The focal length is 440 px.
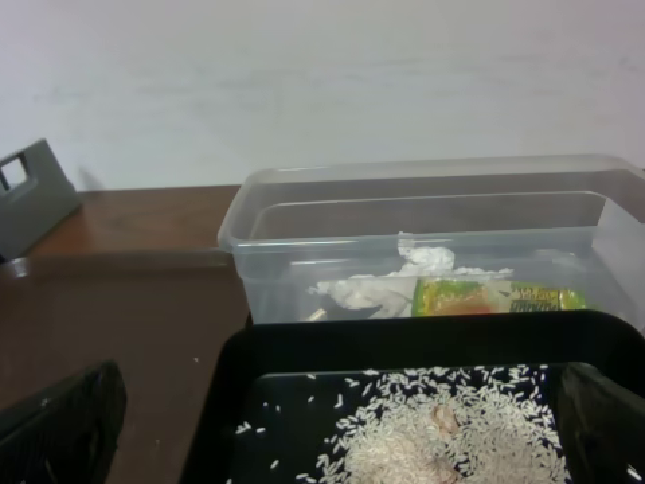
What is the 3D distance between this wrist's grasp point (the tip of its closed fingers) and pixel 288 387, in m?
0.23

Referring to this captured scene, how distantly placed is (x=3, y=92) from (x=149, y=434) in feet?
1.81

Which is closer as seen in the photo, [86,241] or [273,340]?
[273,340]

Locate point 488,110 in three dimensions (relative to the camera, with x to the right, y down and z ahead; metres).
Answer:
(0.212, -0.167, 0.550)

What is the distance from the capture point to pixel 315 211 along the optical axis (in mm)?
408

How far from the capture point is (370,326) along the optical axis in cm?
30.2

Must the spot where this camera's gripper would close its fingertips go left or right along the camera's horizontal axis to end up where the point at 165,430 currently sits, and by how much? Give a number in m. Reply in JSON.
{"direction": "left", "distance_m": 0.104}

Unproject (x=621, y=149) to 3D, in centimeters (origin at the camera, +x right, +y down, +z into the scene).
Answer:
(39.6, -12.2, 56.2)

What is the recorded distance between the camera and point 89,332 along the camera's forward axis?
1.238 feet

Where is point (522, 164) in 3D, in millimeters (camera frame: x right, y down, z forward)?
(177, -68, 380)

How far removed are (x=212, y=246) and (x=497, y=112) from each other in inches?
15.39

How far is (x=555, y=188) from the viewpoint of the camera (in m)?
0.38

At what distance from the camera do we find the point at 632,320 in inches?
12.42

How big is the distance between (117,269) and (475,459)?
383 millimetres

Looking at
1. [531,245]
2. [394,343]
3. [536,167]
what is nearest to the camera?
[531,245]

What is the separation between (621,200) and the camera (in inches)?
13.80

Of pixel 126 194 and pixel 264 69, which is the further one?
pixel 126 194

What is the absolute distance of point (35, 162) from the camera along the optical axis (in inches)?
21.49

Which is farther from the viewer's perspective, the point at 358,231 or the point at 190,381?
the point at 358,231

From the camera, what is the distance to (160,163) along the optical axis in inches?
24.63

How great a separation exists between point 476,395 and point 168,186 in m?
0.52

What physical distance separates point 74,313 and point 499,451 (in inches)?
14.44

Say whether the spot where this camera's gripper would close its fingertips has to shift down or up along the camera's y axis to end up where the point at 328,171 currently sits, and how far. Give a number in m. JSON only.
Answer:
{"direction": "up", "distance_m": 0.097}

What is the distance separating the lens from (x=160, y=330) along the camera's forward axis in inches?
14.67

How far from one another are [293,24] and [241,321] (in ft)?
1.18

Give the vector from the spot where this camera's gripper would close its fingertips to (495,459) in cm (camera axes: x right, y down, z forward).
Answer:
(9.7, 9.0, 15.1)

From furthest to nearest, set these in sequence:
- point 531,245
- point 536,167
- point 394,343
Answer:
1. point 536,167
2. point 394,343
3. point 531,245
